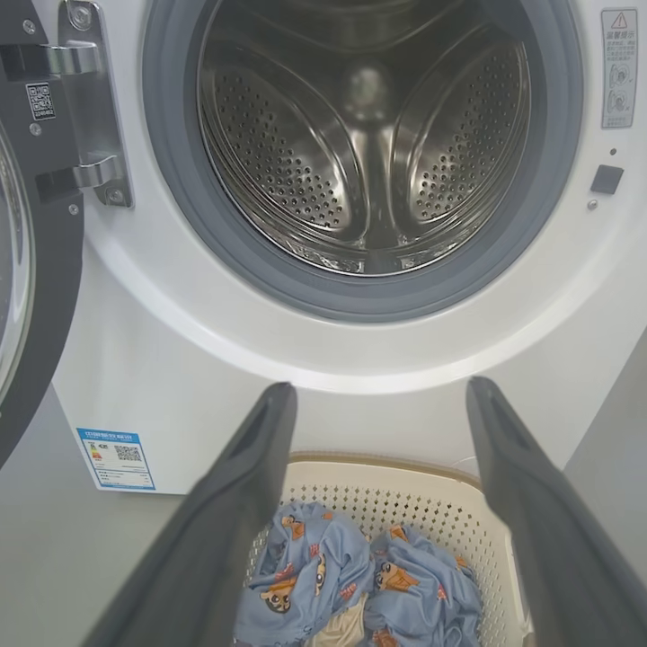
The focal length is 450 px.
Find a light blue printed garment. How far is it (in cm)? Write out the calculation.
Pixel: (423, 605)
Endpoints: (375, 586), (475, 586)
Size in pixels = 475 - 375 = 100 px
Real size ~ 10.3 cm
Distance = focal length * real size / size in pixels = 450 * 10.3 / 100 = 46.4 cm
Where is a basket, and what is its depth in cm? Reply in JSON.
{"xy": [391, 492], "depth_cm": 51.3}
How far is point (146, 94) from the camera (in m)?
0.30
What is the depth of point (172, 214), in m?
0.36
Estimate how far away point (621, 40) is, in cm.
30.5
